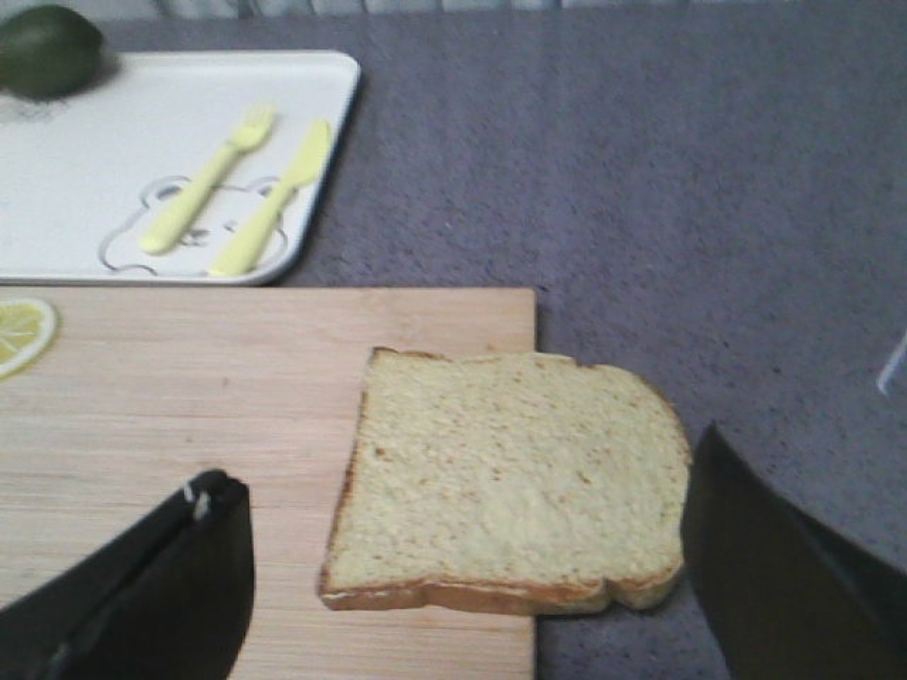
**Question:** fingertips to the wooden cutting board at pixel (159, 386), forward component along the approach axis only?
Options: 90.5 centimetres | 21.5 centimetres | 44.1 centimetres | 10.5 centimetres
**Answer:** 21.5 centimetres

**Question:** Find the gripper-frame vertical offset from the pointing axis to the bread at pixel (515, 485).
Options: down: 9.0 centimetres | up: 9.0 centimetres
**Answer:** down: 9.0 centimetres

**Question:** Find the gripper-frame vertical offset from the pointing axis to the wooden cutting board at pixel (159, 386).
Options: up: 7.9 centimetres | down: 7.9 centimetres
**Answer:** down: 7.9 centimetres

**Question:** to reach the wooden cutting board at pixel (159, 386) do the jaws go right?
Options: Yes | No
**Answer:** No

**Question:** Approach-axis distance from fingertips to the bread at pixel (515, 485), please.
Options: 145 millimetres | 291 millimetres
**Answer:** 145 millimetres

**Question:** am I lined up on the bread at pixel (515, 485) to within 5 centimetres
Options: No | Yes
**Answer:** No

